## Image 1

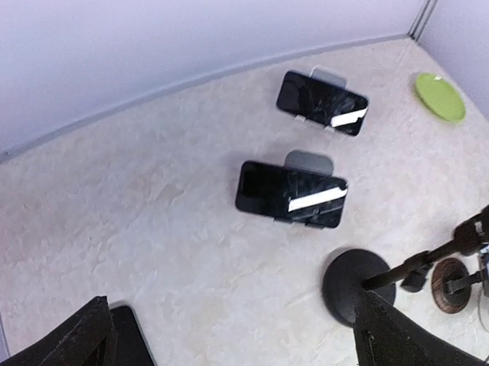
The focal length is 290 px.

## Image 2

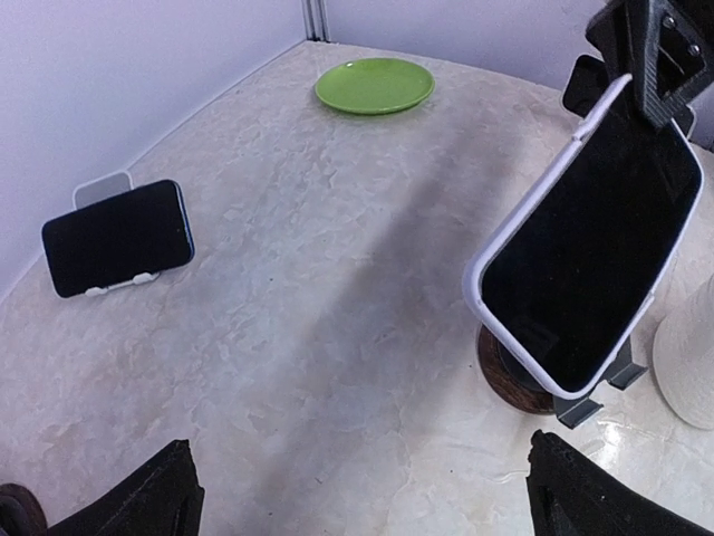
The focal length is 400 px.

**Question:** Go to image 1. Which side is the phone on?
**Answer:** right

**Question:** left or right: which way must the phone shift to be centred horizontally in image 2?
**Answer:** right

